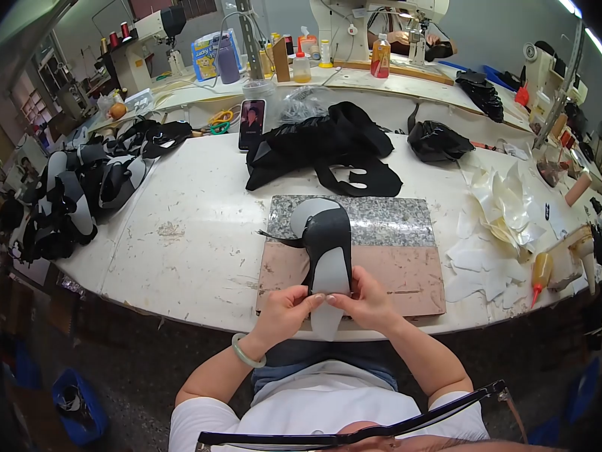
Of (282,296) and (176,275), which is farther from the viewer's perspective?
(176,275)

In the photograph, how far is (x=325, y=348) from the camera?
1.542 feet

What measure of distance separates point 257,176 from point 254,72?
1.236 ft

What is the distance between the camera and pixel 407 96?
2.192 ft

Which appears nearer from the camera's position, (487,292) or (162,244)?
(487,292)

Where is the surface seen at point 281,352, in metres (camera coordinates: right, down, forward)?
(-0.042, 0.279, 0.459)

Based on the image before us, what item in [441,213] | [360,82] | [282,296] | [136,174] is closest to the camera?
[282,296]

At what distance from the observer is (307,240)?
33.3cm

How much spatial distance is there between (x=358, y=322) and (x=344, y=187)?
0.345m

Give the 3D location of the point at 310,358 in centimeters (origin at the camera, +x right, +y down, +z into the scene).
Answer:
(2.3, 29.4, 46.0)

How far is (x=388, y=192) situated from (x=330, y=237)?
0.293 metres

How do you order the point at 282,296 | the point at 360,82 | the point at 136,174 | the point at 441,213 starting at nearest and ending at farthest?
the point at 282,296
the point at 441,213
the point at 136,174
the point at 360,82

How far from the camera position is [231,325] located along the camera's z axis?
424mm

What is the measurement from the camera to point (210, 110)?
0.773m

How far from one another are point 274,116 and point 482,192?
0.673 m

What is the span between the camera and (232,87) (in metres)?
0.770

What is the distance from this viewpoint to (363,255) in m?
0.457

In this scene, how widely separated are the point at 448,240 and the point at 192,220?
0.651m

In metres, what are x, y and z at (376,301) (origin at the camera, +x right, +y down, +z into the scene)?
(0.109, 0.108, 0.308)

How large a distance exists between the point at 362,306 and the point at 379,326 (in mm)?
43

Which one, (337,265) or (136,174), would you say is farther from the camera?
(136,174)

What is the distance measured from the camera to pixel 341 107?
607 mm

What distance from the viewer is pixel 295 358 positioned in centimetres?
45.9
